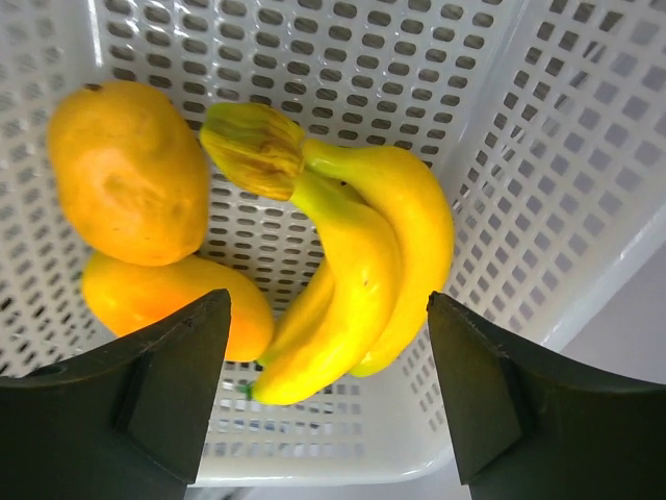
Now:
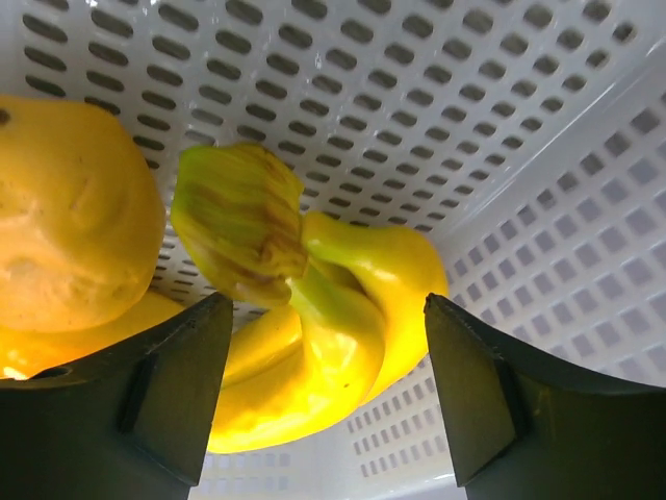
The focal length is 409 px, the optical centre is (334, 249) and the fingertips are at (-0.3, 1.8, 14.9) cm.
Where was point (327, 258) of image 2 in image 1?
[327, 174]
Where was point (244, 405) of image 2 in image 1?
[299, 343]
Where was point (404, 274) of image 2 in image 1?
[397, 184]
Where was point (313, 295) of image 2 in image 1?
[314, 193]
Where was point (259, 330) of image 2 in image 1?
[311, 285]
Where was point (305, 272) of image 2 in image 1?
[301, 169]
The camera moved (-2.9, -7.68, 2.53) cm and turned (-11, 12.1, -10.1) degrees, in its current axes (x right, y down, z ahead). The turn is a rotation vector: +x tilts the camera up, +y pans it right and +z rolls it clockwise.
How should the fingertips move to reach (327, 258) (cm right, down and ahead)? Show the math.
Match in image 1: (327, 174)
Lens distortion: small
With the camera's turn undone = (327, 174) rotated by (11, -12.1, 10.1) degrees = (258, 78)
Shift in y = 78 - 258 = -180 px
Pixels from centre = 78 - 249 = -171 px
Depth = (focal length · move down - pixels from centre · move ahead) / shift = (409 · (-7.68) - (-171) · 2.53) / (-180) = (-3141.12 - (-432.63)) / (-180) = -2708.49 / (-180) = 15.0 cm
Right of the camera = (x - centre x) · depth / focal length = (327 - 334) · 15.0 / 409 = -0.3 cm
Down from the camera = (y - centre y) · depth / focal length = (258 - 249) · 15.0 / 409 = 0.3 cm
Offset = (right, down, depth) - fingertips = (-0.3, 0.3, 15.0) - (-0.3, 1.8, 14.9) = (0.0, -1.5, 0.1) cm
Would the fingertips close on that exact spot? maybe
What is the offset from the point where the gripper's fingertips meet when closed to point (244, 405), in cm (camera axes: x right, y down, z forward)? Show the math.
Match in image 1: (299, 343)
Lens distortion: small
With the camera's turn undone = (299, 343) rotated by (11, -12.1, 10.1) degrees = (202, 250)
Shift in y = 250 - 405 = -155 px
Pixels from centre = 250 - 249 = 1 px
Depth = (focal length · move down - pixels from centre · move ahead) / shift = (409 · (-7.68) - 1 · 2.53) / (-155) = (-3141.12 - 2.53) / (-155) = -3143.65 / (-155) = 20.3 cm
Right of the camera = (x - centre x) · depth / focal length = (244 - 334) · 20.3 / 409 = -4.5 cm
Down from the camera = (y - centre y) · depth / focal length = (405 - 249) · 20.3 / 409 = 7.7 cm
Offset = (right, down, depth) - fingertips = (-4.5, 7.7, 20.3) - (-0.3, 1.8, 14.9) = (-4.2, 5.9, 5.4) cm
Would the fingertips close on that exact spot? no
